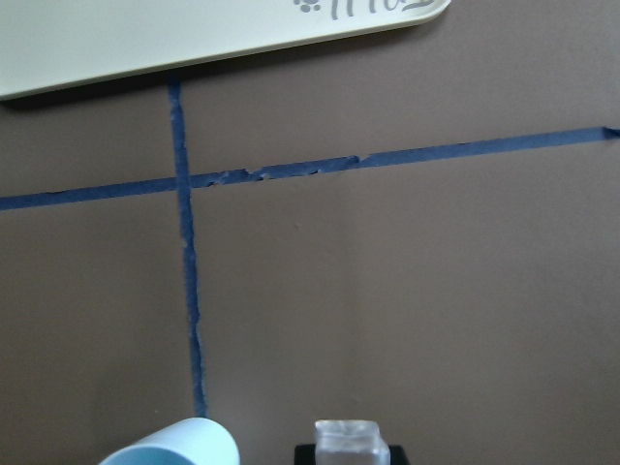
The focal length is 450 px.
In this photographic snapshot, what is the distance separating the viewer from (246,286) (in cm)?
31.9

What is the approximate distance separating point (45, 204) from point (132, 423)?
0.172 metres

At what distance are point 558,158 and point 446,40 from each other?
0.118m

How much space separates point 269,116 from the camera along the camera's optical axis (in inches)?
13.05

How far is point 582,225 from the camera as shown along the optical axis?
0.312 m

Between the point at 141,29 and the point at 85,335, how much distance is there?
23.2cm

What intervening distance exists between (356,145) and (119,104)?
0.181m

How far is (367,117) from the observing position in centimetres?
32.8

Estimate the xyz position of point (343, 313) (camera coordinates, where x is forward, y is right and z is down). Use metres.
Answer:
(0.314, 0.023, 0.058)

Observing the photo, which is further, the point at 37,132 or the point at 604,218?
the point at 37,132

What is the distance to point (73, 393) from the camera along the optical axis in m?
0.317

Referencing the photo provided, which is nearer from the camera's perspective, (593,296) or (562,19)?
(593,296)

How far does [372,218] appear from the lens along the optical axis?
320 millimetres

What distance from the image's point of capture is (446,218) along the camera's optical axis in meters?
0.317

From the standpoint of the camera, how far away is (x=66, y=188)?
33.4 cm

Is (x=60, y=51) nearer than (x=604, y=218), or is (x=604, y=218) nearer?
(x=604, y=218)

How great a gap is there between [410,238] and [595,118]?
0.158 m

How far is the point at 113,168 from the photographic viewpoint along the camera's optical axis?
33.3 cm

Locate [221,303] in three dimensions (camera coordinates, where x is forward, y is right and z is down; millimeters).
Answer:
(319, -64, 52)

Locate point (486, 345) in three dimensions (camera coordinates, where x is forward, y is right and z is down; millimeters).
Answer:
(306, 120, 78)

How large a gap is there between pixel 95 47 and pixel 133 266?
17.1 cm
